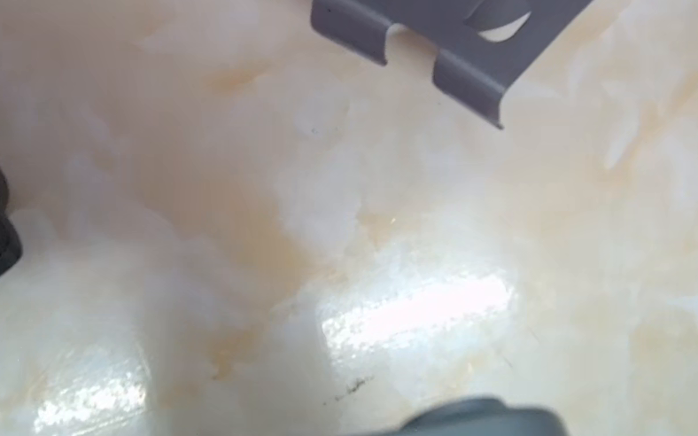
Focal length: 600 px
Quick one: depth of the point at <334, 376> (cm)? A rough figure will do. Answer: 18 cm or so.
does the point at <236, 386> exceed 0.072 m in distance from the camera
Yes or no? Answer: yes
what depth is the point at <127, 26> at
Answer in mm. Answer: Estimated at 147 mm.
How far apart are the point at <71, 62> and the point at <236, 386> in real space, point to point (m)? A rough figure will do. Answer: About 0.10 m.
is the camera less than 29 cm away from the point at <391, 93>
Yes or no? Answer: yes
